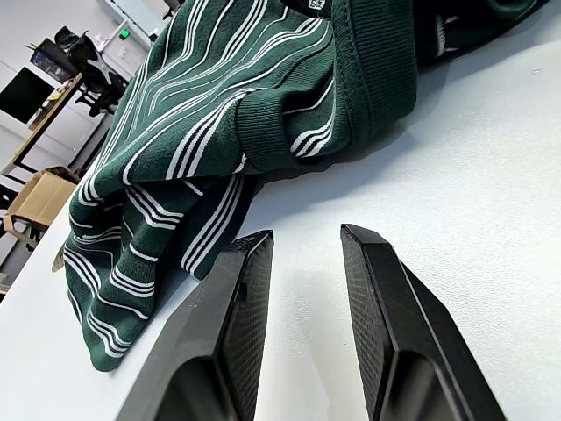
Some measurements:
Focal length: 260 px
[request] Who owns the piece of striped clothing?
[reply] The photo can't tell us who owns it.
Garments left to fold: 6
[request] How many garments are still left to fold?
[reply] 6 garments
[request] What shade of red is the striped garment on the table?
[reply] It's dark green, not red.
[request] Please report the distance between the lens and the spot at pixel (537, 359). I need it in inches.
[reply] Close to 3 inches.
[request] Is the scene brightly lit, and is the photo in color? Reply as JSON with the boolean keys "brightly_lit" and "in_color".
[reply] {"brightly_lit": true, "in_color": true}
